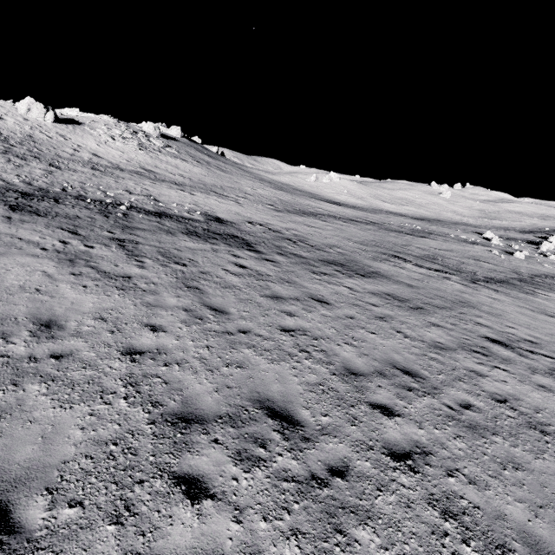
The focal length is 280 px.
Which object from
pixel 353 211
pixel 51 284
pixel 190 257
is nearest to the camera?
pixel 51 284

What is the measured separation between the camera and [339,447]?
5012 millimetres

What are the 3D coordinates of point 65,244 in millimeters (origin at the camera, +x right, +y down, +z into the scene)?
(-8315, -1309, 10883)

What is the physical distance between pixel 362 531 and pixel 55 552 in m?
3.79

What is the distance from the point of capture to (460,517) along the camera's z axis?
4309 millimetres

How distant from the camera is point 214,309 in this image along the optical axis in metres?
8.62

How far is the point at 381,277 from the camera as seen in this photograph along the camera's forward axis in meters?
15.1

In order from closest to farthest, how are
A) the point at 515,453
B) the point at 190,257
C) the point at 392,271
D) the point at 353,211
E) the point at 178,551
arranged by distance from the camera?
the point at 178,551, the point at 515,453, the point at 190,257, the point at 392,271, the point at 353,211

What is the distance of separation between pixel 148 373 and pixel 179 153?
53237 millimetres

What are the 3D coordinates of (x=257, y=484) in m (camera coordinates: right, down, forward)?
(-0.29, 3.11, 4.17)

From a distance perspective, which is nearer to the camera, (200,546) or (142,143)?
(200,546)

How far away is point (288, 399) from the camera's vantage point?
19.1ft

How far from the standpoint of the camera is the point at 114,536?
332 centimetres

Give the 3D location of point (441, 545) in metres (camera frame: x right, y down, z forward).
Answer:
(2.32, 3.77, 3.91)

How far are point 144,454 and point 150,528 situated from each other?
100 centimetres

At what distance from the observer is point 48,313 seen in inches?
269

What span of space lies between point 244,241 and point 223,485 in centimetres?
1335

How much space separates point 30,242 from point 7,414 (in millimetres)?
8514

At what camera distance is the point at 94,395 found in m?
5.03

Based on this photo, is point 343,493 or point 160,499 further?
point 343,493

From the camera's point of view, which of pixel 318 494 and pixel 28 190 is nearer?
pixel 318 494

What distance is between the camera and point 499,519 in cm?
439

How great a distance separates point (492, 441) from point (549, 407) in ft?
10.1
